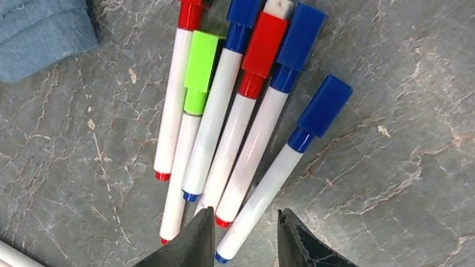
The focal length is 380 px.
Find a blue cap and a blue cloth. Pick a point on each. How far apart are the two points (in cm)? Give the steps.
Blue cap: at (332, 96), depth: about 14.6 cm
Blue cloth: at (14, 3), depth: about 15.2 cm
Offset across the image: about 13.5 cm
Depth offset = 15.2 - 14.6 = 0.6 cm
Distance = sqrt(offset across the image^2 + depth offset^2) = sqrt(13.5^2 + 0.6^2) = 13.5 cm
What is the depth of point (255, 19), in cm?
14.6
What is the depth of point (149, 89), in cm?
18.0
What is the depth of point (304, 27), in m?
0.141
